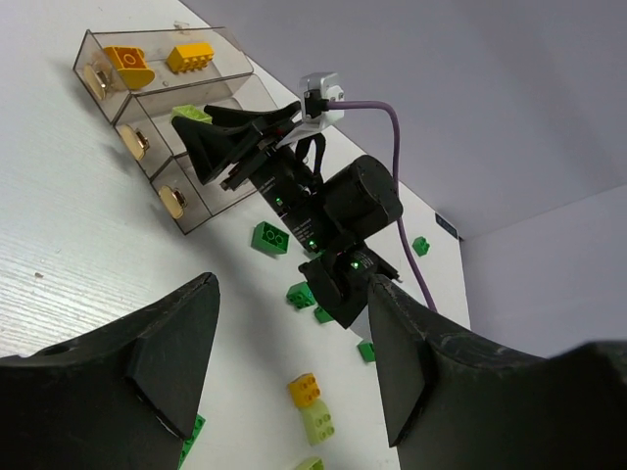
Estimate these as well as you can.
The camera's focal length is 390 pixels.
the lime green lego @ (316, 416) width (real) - 3.6 centimetres
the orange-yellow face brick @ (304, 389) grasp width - 3.6 centimetres
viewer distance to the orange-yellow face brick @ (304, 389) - 49.5 centimetres
